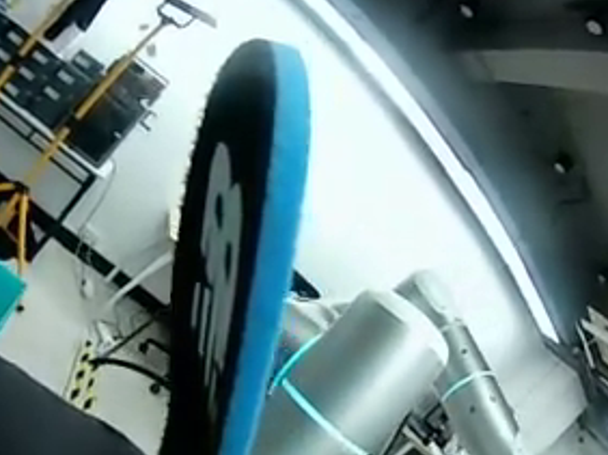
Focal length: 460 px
Looking through the camera, pixel (85, 208) is about ten feet away.
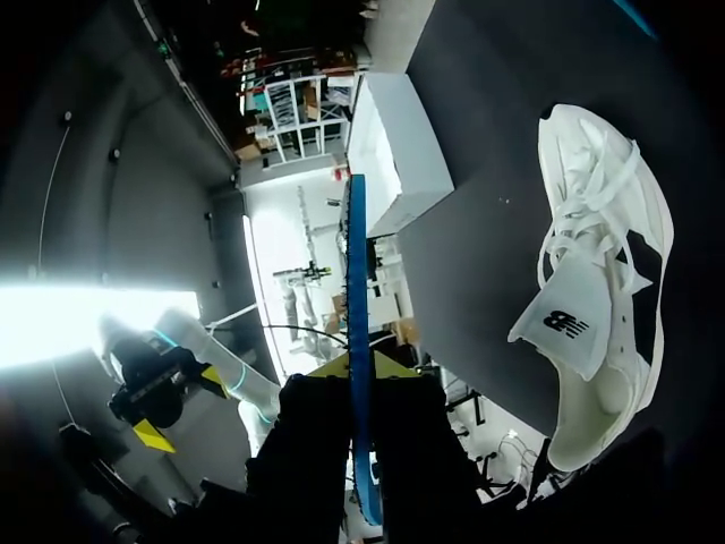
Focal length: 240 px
Looking through the camera, pixel (376, 343) is about fourteen feet away.
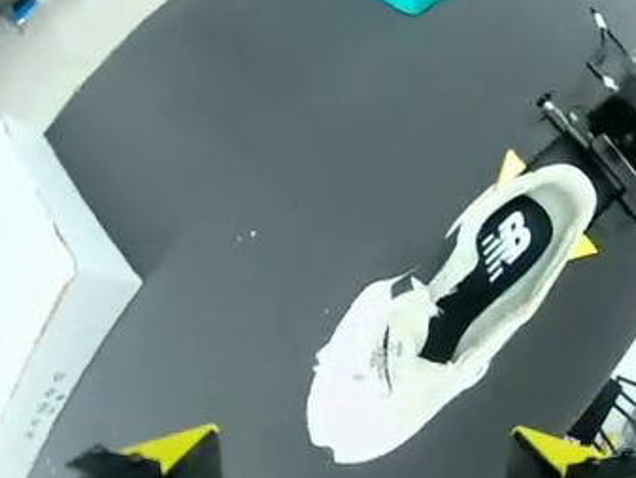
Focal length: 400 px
Looking through the camera, pixel (284, 308) is about one foot away.
